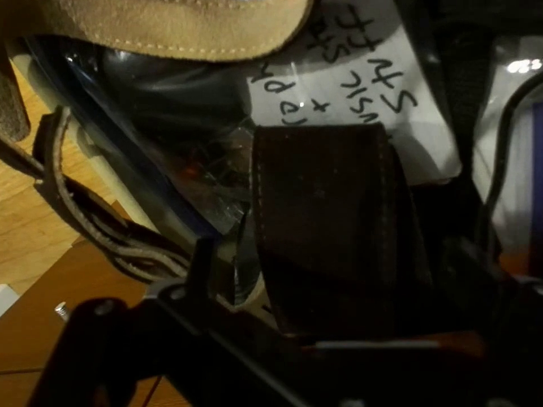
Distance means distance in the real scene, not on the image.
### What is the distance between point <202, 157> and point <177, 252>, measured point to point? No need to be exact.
57 millimetres

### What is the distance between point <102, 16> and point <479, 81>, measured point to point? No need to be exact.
148 millimetres

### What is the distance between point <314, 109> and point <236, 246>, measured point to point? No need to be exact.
128 millimetres

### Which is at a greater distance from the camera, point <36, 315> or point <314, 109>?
point <36, 315>

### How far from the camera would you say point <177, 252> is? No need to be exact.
182 millimetres

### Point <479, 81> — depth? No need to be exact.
163 millimetres

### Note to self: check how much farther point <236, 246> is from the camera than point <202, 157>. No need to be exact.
64 millimetres

